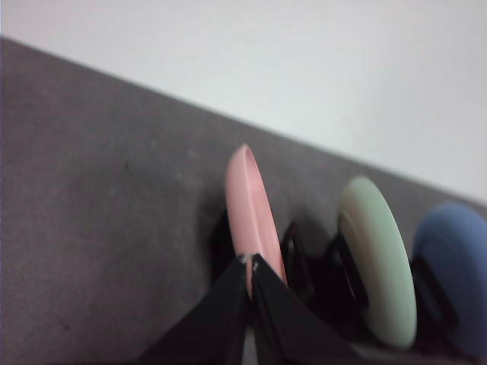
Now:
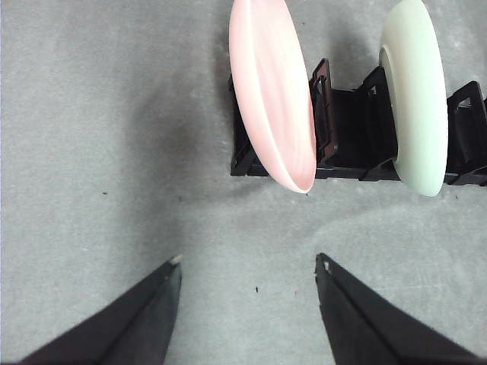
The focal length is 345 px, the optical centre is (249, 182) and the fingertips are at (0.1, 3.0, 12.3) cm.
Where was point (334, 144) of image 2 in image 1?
[310, 287]
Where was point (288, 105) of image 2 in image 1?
[266, 251]
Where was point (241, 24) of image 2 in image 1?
[240, 171]
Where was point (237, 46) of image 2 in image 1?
[235, 187]
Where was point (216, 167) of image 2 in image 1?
[188, 311]
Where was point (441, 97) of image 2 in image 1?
[402, 249]
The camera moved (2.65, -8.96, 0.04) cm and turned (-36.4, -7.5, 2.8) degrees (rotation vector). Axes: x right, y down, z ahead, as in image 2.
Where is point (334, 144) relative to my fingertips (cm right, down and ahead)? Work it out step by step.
Same point in image 1: (310, 287)
Lens distortion: small
Corrected for the turn = (310, 287) rotated by (36.4, 7.5, -2.8) degrees = (361, 55)
Parallax in y = 55 - 144 = -89 px
Pixels from centre = 55 - 182 = -127 px
Depth = (focal length * move down - pixels from centre * move ahead) / parallax = (345 * (-8.96) - (-127) * 0.04) / (-89) = (-3091.2 - (-5.08)) / (-89) = -3086.12 / (-89) = 34.7 cm
Right of the camera = (x - centre x) * depth / focal length = (334 - 249) * 34.7 / 345 = 8.5 cm
Down from the camera = (y - centre y) * depth / focal length = (144 - 182) * 34.7 / 345 = -3.8 cm
Offset = (right, down, depth) - fingertips = (8.5, -3.8, 34.7) - (0.1, 3.0, 12.3) = (8.4, -6.8, 22.4) cm
Between the fingers? no
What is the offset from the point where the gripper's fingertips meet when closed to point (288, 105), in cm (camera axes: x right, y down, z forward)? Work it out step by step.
Same point in image 1: (266, 251)
Lens distortion: small
Corrected for the turn = (266, 251) rotated by (36.4, 7.5, -2.8) degrees = (315, 17)
Parallax in y = 17 - 105 = -88 px
Pixels from centre = 17 - 182 = -165 px
Depth = (focal length * move down - pixels from centre * move ahead) / parallax = (345 * (-8.96) - (-165) * 0.04) / (-88) = (-3091.2 - (-6.6)) / (-88) = -3084.6 / (-88) = 35.1 cm
Right of the camera = (x - centre x) * depth / focal length = (288 - 249) * 35.1 / 345 = 4.0 cm
Down from the camera = (y - centre y) * depth / focal length = (105 - 182) * 35.1 / 345 = -7.8 cm
Offset = (right, down, depth) - fingertips = (4.0, -7.8, 35.1) - (0.1, 3.0, 12.3) = (3.9, -10.8, 22.8) cm
Between the fingers? no
